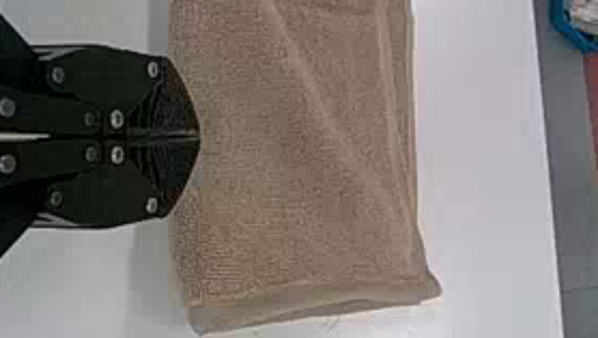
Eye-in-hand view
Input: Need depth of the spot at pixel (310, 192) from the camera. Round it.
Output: It's 28 cm away.
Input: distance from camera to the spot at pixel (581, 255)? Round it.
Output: I'd say 172 cm.
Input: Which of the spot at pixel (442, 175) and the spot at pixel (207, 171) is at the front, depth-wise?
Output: That would be the spot at pixel (207, 171).
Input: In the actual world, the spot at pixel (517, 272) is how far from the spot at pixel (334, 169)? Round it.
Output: Somewhere around 19 cm.
